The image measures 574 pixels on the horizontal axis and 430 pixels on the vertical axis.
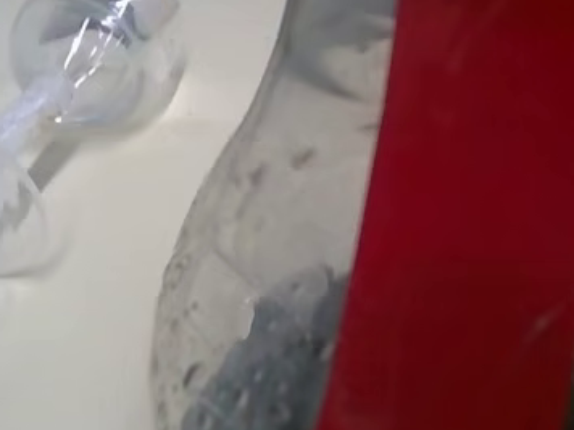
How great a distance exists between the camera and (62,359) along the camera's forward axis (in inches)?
8.82

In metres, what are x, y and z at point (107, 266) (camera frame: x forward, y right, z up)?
(0.260, -0.070, -0.021)

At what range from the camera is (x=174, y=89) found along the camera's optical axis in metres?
0.365

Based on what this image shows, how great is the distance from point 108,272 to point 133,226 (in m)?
0.028

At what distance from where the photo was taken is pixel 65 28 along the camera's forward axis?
0.317m

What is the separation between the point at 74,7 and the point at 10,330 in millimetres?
160

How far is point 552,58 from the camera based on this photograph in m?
0.094

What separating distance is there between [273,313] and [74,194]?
183 millimetres

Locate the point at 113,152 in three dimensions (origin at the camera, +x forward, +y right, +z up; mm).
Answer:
(325, -84, 31)

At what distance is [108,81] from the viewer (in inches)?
12.75

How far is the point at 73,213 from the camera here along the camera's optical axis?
0.943 ft

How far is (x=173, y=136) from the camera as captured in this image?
0.334 meters

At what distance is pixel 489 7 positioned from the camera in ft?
0.352

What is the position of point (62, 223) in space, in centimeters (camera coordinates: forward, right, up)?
(28.3, -9.5, -0.4)

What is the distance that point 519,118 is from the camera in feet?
0.355
